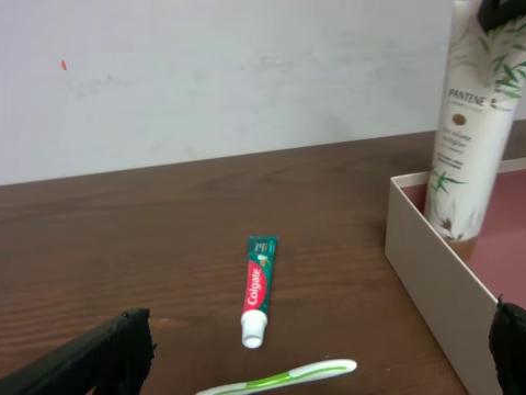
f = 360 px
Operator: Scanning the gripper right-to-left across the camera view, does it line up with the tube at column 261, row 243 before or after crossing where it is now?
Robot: after
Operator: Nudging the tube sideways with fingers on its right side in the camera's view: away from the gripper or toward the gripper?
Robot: away from the gripper
